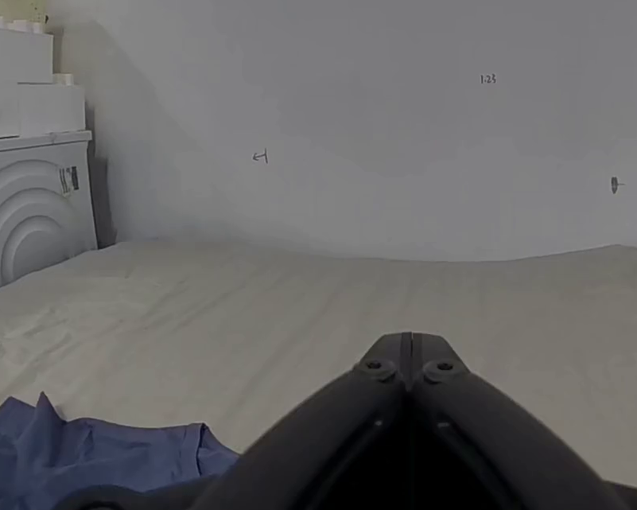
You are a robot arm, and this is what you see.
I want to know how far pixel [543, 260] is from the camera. 100.3 centimeters
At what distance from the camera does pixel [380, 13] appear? 104.8 centimeters
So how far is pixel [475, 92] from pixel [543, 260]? 45.9 centimeters
